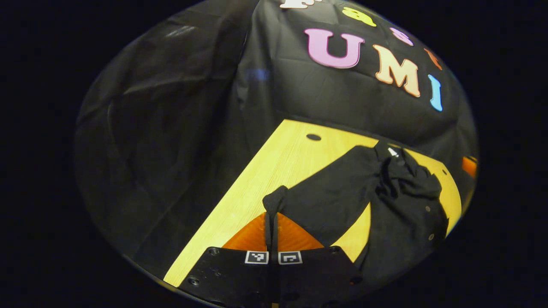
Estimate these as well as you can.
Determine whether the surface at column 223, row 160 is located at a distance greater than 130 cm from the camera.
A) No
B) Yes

A)

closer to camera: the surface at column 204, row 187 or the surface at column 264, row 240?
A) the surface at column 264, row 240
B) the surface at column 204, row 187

A)

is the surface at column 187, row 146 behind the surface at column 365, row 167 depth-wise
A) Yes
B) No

A)

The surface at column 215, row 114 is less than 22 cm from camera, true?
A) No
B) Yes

A)

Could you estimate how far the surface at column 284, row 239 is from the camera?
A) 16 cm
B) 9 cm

B)

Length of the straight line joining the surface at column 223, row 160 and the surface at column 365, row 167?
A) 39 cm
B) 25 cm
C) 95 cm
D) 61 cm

D)

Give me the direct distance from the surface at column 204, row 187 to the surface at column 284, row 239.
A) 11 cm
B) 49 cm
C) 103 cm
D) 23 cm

B)

